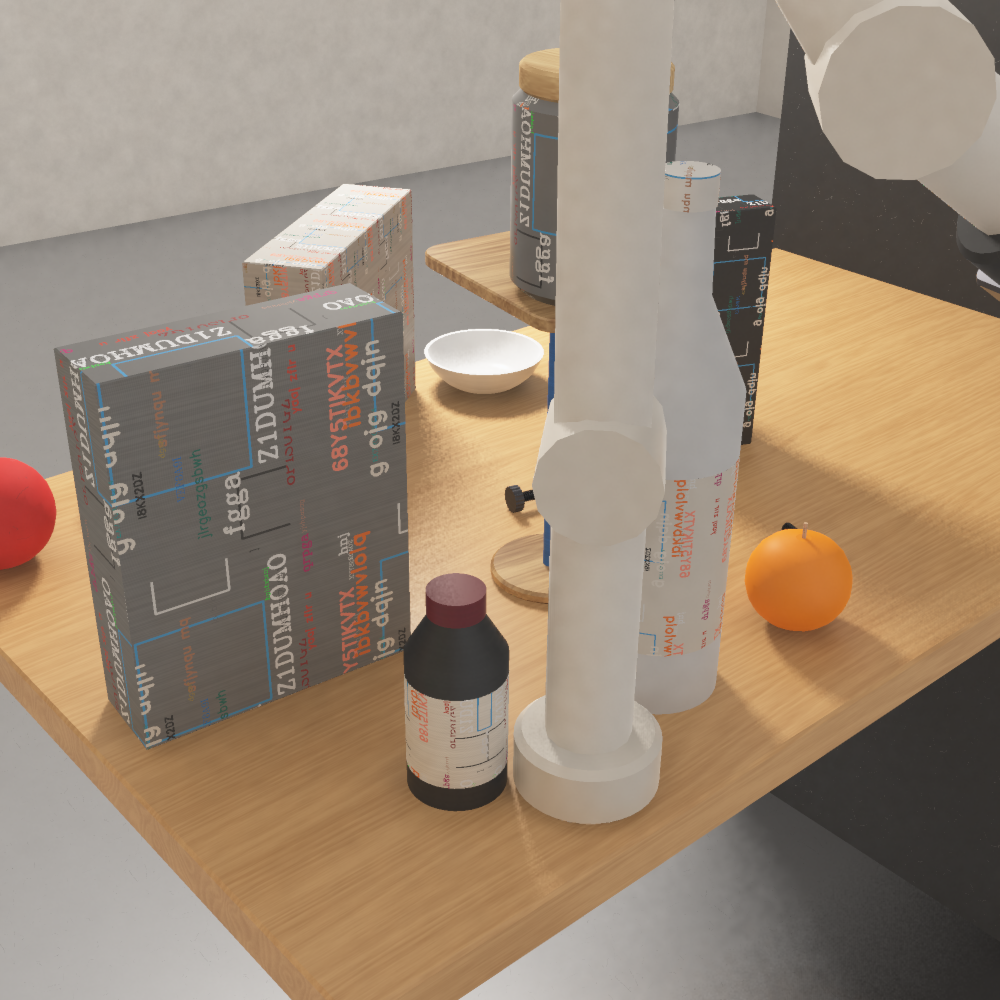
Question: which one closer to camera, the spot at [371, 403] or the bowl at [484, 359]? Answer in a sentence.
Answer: The closer one is the spot at [371, 403].

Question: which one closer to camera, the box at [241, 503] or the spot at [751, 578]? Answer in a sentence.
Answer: The closer one is the box at [241, 503].

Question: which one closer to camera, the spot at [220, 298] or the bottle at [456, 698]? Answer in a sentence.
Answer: The closer one is the bottle at [456, 698].

